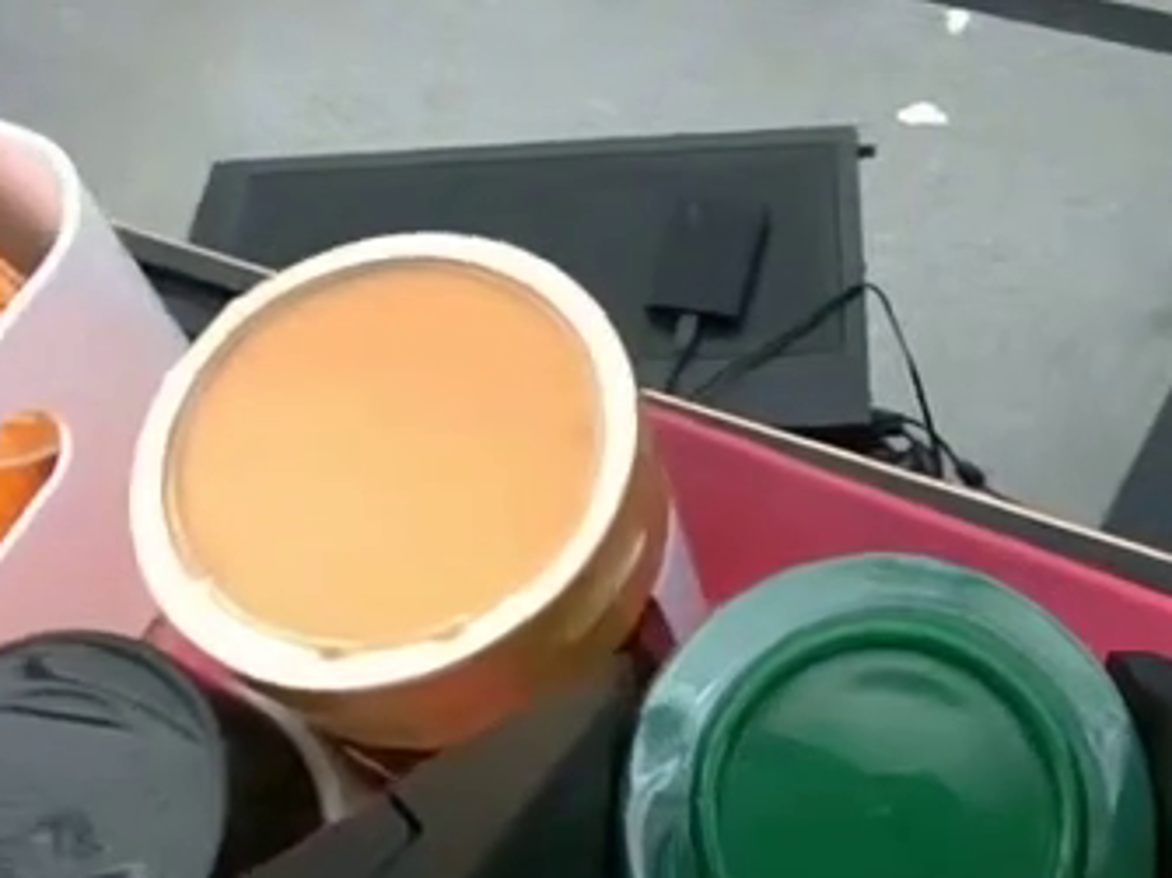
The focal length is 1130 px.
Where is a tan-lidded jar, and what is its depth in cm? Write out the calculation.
Position in the image: (397, 491)
Opposite edges: (143, 575), (637, 421)
Apparent size = √((637 - 143)² + (575 - 421)²) = 517 px
Physical size ≈ 5.6 cm
Depth = focal length × physical size / apparent size = 1130 × 5.6 / 517 = 12.2 cm
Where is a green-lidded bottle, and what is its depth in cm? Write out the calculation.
Position in the image: (890, 820)
Opposite edges: (620, 830), (1156, 830)
Apparent size = 1156 - 620 = 536 px
Physical size ≈ 4.3 cm
Depth = focal length × physical size / apparent size = 1130 × 4.3 / 536 = 9.1 cm
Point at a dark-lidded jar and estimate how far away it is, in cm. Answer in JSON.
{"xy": [22, 785], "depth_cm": 11.1}
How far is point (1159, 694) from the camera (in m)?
0.094
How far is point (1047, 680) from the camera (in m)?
0.093
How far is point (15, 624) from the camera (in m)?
0.203
